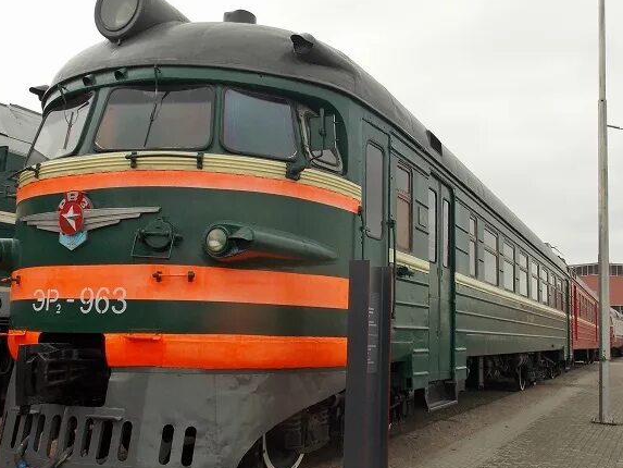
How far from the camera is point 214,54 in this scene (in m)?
5.30

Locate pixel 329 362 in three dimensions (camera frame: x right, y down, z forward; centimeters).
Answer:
(15, 105, 544)

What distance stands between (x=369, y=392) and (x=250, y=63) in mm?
2711

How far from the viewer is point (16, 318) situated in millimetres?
5365

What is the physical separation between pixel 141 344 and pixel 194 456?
851mm

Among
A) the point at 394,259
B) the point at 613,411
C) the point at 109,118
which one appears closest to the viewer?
the point at 109,118

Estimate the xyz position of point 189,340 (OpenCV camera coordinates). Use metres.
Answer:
(-0.85, 0.74, 4.69)

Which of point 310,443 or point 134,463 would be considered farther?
point 310,443

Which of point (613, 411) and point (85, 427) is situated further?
point (613, 411)

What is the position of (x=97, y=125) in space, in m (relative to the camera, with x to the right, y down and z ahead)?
(-1.67, -0.84, 5.36)

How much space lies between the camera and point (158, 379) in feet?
15.3

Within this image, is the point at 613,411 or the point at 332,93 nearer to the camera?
the point at 332,93

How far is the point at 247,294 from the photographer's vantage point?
483cm

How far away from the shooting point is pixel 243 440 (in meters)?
4.65

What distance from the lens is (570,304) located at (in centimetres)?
1960

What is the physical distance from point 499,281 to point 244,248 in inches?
290

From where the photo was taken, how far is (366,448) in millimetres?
4242

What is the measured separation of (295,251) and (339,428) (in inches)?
85.0

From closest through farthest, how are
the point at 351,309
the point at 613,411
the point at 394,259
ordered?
the point at 351,309 → the point at 394,259 → the point at 613,411

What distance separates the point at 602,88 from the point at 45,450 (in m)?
10.6

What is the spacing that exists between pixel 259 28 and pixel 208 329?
2.55 m

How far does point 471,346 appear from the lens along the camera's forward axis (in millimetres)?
8964

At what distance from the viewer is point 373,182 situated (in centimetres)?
620
